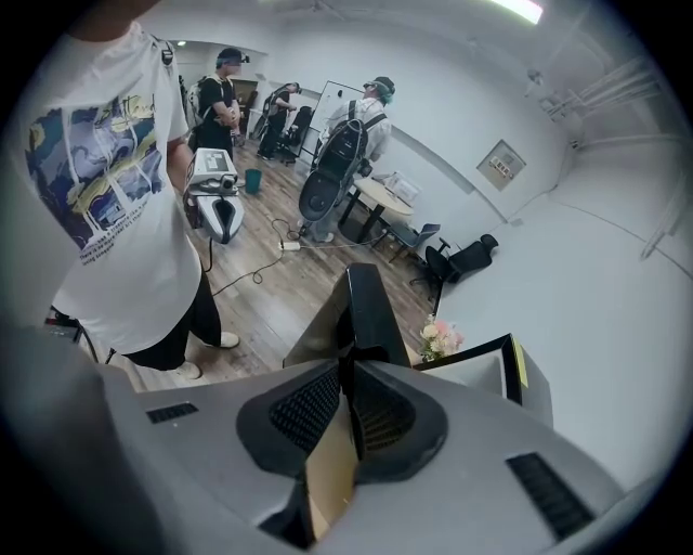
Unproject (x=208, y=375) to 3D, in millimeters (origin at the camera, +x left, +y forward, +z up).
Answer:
(942, 800, -641)

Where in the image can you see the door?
(364,314)

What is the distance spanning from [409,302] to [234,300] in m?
1.96

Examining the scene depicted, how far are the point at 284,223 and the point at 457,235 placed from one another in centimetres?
253.6

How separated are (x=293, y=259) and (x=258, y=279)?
42.9cm

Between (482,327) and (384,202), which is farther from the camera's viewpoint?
(384,202)

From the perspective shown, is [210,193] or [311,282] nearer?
[210,193]

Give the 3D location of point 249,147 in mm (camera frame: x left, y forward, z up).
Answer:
(2191, 2691, 2916)

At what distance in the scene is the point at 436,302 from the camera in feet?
7.51

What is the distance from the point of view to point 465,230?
2160mm

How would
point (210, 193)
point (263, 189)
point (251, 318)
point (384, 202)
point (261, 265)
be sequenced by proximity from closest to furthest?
point (210, 193) → point (251, 318) → point (261, 265) → point (384, 202) → point (263, 189)

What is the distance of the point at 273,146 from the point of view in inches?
101.46

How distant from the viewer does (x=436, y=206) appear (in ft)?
7.34

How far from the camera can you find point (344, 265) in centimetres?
192.4

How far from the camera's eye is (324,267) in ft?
5.80

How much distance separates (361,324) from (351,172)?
1.53 m

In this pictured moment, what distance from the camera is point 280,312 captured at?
1.29 metres

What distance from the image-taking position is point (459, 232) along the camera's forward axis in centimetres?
222.0

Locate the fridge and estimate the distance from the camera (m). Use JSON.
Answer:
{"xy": [488, 374], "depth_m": 0.230}
